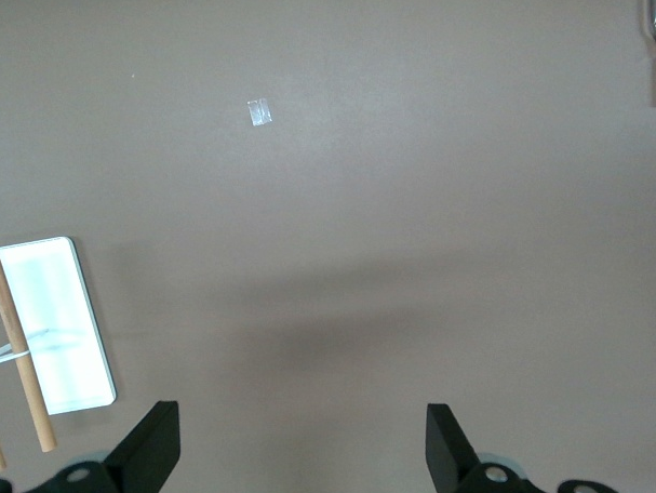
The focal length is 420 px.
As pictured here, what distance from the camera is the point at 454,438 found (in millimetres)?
122

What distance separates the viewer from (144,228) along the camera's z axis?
1.794ft

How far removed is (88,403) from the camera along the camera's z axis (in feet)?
1.905

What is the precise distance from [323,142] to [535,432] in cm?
50.8

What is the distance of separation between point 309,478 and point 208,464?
15.0cm

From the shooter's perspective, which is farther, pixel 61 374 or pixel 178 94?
pixel 61 374

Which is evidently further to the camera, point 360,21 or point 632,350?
point 632,350

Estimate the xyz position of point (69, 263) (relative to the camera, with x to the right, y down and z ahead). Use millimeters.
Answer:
(-341, 22, 551)

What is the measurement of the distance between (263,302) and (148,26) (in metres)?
0.369

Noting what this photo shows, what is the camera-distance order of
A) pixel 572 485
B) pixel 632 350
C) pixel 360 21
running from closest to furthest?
pixel 572 485 → pixel 360 21 → pixel 632 350

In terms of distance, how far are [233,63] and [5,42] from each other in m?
0.275

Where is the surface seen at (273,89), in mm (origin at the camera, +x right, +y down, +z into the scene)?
(-67, -194, 519)

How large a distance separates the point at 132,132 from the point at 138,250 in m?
0.150

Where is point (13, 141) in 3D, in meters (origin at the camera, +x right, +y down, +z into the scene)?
(-0.397, -0.133, 0.529)

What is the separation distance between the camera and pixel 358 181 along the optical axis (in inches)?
21.15

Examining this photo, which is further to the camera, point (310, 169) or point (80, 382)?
point (80, 382)

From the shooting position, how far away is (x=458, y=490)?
9.9cm

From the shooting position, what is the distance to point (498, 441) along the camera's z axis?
1.955ft

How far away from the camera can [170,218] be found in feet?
1.788

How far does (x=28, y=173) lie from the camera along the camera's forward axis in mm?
535

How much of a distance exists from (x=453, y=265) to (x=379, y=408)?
22.6 cm

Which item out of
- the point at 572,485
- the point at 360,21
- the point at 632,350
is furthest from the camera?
the point at 632,350

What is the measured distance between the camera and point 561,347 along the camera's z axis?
0.573 meters
